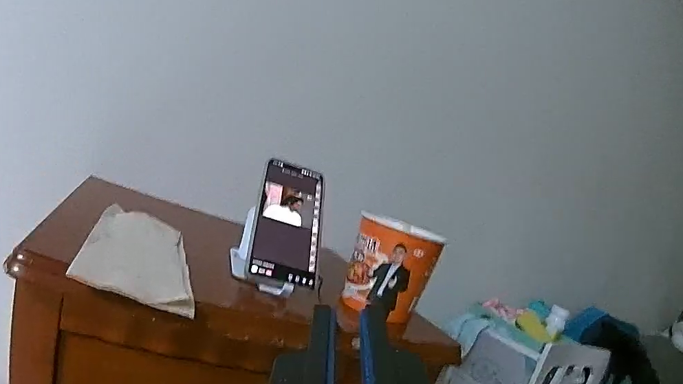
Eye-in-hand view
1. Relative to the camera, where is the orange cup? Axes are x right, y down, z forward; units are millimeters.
(56, 79, 467)
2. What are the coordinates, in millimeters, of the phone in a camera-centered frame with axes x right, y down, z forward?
(-57, 22, 456)
